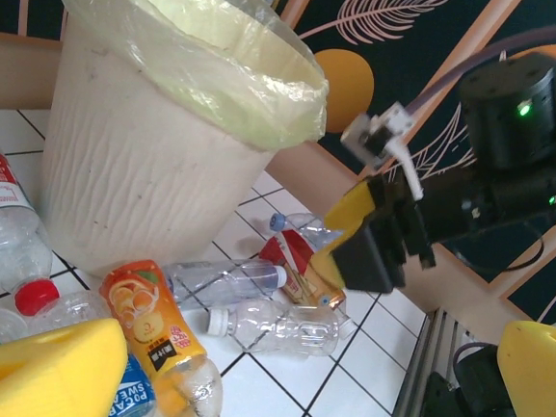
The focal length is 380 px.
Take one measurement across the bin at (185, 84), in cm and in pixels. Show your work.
Real size ≈ 27.1 cm
Opposite edges: (50, 116), (324, 126)
Apparent size = sqrt((324 - 50)^2 + (126 - 116)^2) = 274 px
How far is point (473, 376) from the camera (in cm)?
48.3
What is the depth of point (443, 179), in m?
0.31
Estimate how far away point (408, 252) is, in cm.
29.9
